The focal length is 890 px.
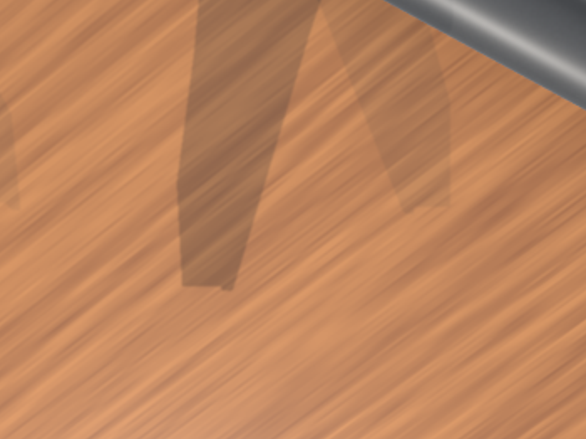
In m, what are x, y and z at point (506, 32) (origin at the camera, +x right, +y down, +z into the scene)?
(0.033, -0.029, 0.136)

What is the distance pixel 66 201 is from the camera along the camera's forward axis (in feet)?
0.525

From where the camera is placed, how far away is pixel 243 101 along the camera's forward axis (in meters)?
0.155

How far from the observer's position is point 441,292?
159 mm

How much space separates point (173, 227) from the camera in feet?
0.524

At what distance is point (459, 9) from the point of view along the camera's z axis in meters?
0.136

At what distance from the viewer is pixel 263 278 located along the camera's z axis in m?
0.160

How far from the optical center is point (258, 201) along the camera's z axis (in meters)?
0.158

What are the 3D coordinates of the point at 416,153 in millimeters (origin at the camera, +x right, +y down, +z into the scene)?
(22, -12, 155)

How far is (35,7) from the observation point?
15.5 centimetres

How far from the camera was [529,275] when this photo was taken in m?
0.157

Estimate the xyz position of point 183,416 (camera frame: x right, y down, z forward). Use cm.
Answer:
(-2.0, 3.6, 16.6)
